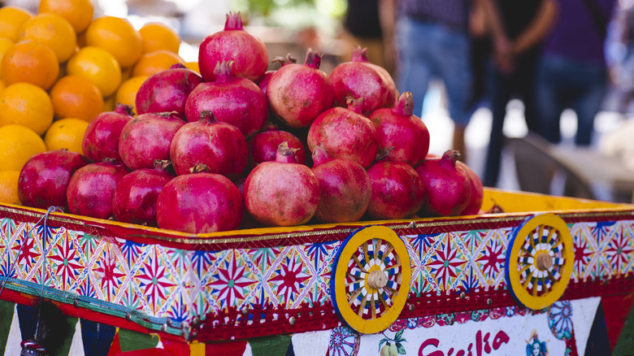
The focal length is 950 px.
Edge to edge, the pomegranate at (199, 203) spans nine centimetres.
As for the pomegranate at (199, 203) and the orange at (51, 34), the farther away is the orange.
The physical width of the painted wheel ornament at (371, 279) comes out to twelve centimetres.
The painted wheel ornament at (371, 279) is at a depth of one hundred three centimetres.
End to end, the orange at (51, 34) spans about eight centimetres.
